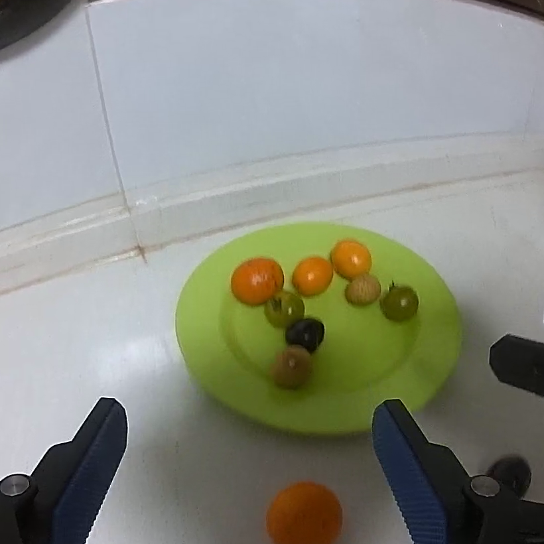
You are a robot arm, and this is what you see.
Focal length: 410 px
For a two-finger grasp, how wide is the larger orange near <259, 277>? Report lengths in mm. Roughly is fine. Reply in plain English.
It measures about 41 mm.
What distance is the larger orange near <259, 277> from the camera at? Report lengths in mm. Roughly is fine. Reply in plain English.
Somewhere near 301 mm.
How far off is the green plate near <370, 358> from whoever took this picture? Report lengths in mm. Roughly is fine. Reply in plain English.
Roughly 276 mm from the viewpoint.
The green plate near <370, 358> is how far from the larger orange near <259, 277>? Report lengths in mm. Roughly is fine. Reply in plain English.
I'd say 100 mm.
